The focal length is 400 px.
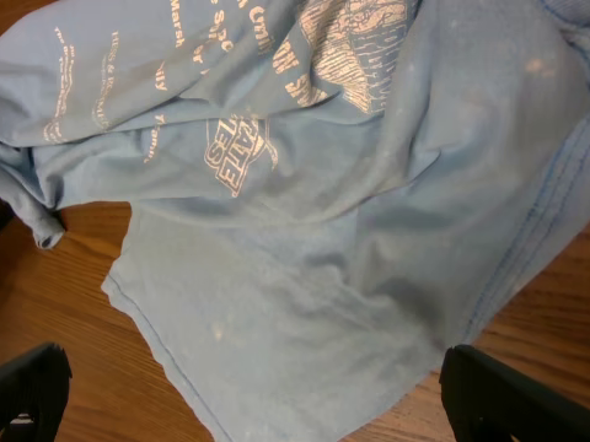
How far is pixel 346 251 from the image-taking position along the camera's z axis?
226mm

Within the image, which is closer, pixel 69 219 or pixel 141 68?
pixel 141 68

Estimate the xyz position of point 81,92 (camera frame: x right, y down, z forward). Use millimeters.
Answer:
(-157, -95, 278)

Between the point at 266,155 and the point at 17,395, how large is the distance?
0.617ft

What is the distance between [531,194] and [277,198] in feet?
0.42

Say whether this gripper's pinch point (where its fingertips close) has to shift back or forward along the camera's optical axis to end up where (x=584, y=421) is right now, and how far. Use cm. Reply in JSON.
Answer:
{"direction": "back", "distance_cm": 3.1}

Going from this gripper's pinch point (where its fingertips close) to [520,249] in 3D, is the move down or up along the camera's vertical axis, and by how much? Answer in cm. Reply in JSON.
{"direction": "up", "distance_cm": 2.1}

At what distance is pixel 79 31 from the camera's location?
27.9 cm

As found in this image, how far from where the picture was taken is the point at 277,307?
252 mm

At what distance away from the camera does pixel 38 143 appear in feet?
0.98

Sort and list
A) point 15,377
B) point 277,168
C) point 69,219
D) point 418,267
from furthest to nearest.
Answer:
point 69,219 → point 277,168 → point 418,267 → point 15,377

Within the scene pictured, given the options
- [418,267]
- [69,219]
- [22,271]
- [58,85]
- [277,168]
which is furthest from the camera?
[22,271]

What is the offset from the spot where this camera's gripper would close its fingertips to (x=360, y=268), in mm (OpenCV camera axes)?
(45, -8, 129)

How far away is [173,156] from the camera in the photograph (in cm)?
27.2

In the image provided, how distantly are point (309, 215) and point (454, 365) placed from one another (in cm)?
14.6

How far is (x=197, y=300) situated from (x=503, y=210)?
19.7 cm

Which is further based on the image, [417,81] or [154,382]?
[154,382]

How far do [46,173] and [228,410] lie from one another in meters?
0.24

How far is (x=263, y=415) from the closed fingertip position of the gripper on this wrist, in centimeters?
19.9

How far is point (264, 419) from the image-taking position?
268 millimetres

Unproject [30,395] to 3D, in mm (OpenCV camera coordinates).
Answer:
(-53, 35, 74)

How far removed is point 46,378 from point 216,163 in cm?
19.1

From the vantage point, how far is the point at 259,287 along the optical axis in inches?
10.06

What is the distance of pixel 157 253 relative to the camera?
29.2cm

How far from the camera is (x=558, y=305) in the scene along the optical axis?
7.33 inches

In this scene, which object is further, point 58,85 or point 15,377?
point 58,85

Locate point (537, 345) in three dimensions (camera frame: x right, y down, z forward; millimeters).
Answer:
(109, 57, 192)
